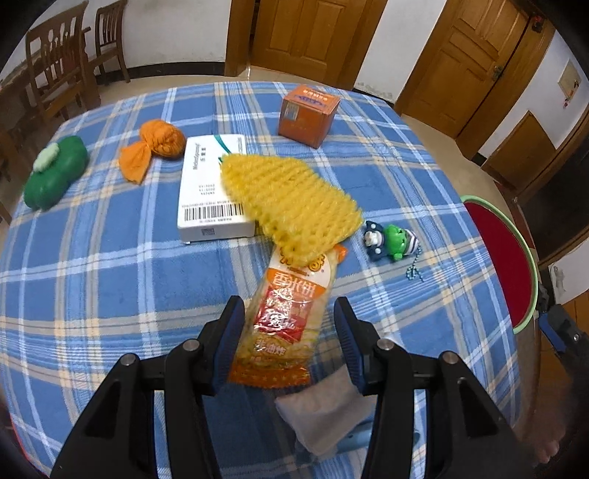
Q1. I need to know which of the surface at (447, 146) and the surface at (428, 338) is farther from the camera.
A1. The surface at (447, 146)

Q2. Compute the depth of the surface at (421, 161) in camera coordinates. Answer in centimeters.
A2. 24.5 centimetres

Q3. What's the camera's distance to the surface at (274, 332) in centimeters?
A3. 10.6 centimetres

